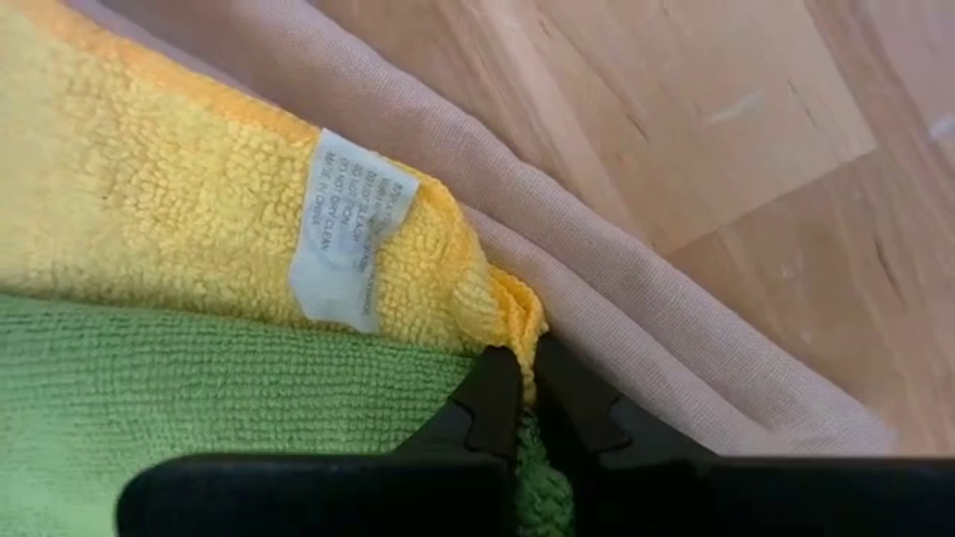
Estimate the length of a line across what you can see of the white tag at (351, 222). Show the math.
True size ≈ 3.7 cm
Endpoints: (323, 321), (371, 152)
Size in the image = sqrt((371 - 323)^2 + (321 - 152)^2) = 176 px
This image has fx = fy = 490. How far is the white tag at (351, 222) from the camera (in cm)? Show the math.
Depth = focal length * true size / size in the image = 490 * 3.7 / 176 = 10.3 cm
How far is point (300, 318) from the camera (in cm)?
10.5
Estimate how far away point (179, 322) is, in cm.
10.2
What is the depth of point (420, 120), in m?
0.105
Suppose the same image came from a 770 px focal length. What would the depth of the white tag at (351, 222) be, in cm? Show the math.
Depth = focal length * true size / size in the image = 770 * 3.7 / 176 = 16.2 cm
